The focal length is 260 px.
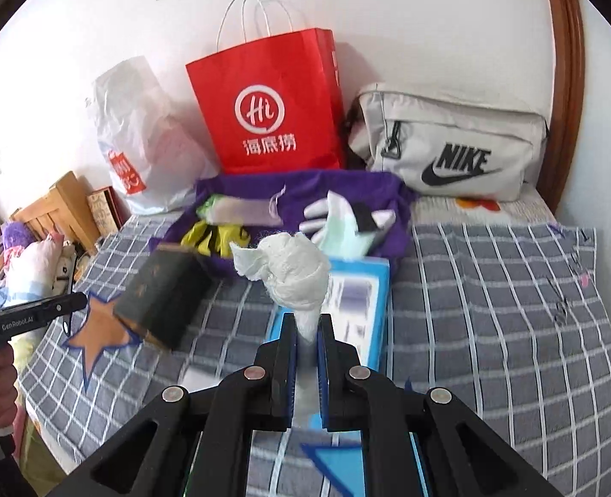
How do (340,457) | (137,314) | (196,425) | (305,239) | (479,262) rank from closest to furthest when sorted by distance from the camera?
(196,425) → (305,239) → (340,457) → (137,314) → (479,262)

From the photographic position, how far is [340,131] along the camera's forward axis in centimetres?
41.0

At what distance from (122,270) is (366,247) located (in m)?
0.42

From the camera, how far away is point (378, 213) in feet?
1.03

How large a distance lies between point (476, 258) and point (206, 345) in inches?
13.74

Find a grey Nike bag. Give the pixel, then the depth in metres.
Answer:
(451, 142), 0.326 metres

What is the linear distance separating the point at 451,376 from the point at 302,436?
0.470 feet

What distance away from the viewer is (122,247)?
0.44 m

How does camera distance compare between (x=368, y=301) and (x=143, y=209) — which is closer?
(x=368, y=301)

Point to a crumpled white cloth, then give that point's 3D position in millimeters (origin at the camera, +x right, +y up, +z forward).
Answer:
(296, 271), at (-3, -9, 99)

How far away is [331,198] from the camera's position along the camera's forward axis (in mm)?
345

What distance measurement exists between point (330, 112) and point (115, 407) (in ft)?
1.65

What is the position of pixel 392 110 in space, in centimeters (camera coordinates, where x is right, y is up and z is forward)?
(13.1, 20.9, 34.6)

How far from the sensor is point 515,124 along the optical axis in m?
0.28

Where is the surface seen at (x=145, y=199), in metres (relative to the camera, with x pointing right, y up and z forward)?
(-0.322, 0.101, 0.456)

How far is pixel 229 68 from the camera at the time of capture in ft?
1.08

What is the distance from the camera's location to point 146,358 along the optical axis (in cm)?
26.1

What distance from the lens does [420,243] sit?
322 mm

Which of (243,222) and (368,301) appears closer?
(368,301)
